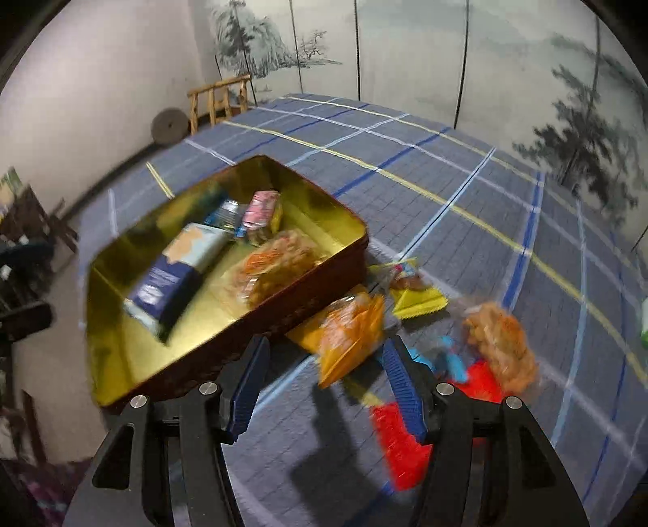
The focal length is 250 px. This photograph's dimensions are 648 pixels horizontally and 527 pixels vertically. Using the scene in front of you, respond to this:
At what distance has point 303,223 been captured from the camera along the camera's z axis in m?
0.242

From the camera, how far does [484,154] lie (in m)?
0.341

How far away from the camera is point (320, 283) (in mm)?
159

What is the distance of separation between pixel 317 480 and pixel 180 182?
1.388 feet

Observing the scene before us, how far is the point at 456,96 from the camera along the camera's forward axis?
683 millimetres

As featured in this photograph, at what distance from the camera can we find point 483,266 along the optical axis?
20.2cm

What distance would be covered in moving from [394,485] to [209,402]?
5.00 inches

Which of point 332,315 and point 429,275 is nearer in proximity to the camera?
point 332,315

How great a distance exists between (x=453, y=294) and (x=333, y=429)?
5.53 inches

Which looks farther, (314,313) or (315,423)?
(314,313)

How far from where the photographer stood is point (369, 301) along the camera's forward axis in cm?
15.5

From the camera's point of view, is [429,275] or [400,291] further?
[429,275]

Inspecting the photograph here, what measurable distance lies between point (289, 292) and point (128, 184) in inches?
19.93

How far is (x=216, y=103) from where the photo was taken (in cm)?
106.7

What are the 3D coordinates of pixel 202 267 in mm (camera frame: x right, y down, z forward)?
(-112, -7, 210)

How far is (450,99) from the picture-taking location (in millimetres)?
710

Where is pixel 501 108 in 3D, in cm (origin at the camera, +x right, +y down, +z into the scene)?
(64.2, -60.4, 58.1)
